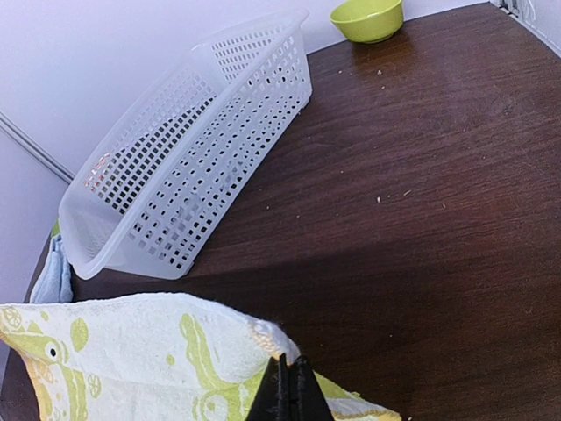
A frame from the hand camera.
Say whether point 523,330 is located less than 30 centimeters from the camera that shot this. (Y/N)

Y

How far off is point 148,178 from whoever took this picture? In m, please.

0.427 meters or so.

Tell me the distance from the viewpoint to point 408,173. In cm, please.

Maybe 22.7 centimeters.

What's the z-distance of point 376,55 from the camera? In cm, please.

Looks like 34.7 centimeters.

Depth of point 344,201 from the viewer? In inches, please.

It's roughly 9.6 inches from the lens.

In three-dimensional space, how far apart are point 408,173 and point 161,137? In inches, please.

Around 14.2 inches, point to point.

